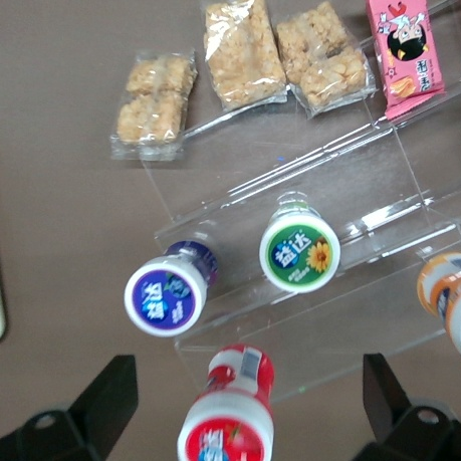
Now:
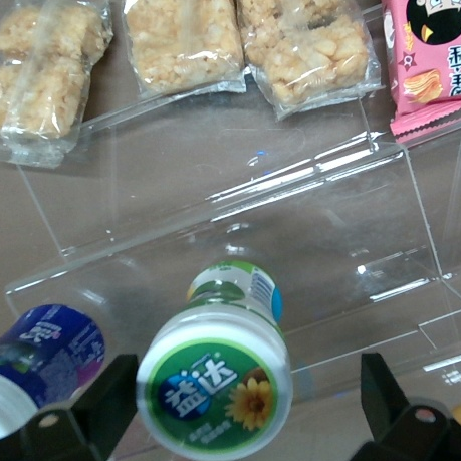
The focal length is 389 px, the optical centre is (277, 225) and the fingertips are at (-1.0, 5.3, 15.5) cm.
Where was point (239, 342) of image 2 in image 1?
[311, 223]
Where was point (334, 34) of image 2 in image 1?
[344, 60]
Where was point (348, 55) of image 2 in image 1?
[353, 72]
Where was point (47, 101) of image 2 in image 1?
[166, 119]
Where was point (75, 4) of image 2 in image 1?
[174, 56]
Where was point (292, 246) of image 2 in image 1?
[329, 193]
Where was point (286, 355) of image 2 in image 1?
[334, 233]
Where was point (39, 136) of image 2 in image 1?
[163, 141]
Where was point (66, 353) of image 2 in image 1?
[202, 261]
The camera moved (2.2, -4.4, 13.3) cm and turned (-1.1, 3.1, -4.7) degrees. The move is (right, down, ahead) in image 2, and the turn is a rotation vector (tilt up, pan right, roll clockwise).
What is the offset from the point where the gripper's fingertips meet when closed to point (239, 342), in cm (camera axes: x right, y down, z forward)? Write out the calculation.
Match in image 1: (311, 223)
Lens distortion: small
Without the rotation = (311, 223) rotated by (1.1, -3.1, 4.7) degrees = (290, 217)
Disparity in y = 217 - 342 = -125 px
Pixels from centre = 217 - 225 = -8 px
Depth = (focal length × move down - pixels from centre × move ahead) / disparity = (389 × (-4.4) - (-8) × 13.3) / (-125) = (-1711.6 - (-106.4)) / (-125) = -1605.2 / (-125) = 12.8 cm
Right of the camera = (x - centre x) × depth / focal length = (239 - 277) × 12.8 / 389 = -1.3 cm
Down from the camera = (y - centre y) × depth / focal length = (342 - 225) × 12.8 / 389 = 3.8 cm
From the fingertips = (right, down, depth) - fingertips = (-1.3, 3.8, 12.8) - (-1.0, 5.3, 15.5) = (-0.3, -1.5, -2.7) cm
Would the fingertips close on that exact spot? maybe
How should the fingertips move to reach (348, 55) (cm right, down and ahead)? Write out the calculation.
Match in image 1: (353, 72)
Lens distortion: small
Without the rotation = (353, 72) rotated by (1.1, -3.1, 4.7) degrees = (344, 71)
Disparity in y = 71 - 55 = 16 px
Pixels from centre = 71 - 225 = -154 px
Depth = (focal length × move down - pixels from centre × move ahead) / disparity = (389 × (-4.4) - (-154) × 13.3) / 16 = (-1711.6 - (-2048.2)) / 16 = 336.6 / 16 = 21.0 cm
Right of the camera = (x - centre x) × depth / focal length = (348 - 277) × 21.0 / 389 = 3.8 cm
Down from the camera = (y - centre y) × depth / focal length = (55 - 225) × 21.0 / 389 = -9.2 cm
From the fingertips = (right, down, depth) - fingertips = (3.8, -9.2, 21.0) - (-1.0, 5.3, 15.5) = (4.8, -14.5, 5.5) cm
Would the fingertips close on that exact spot? no
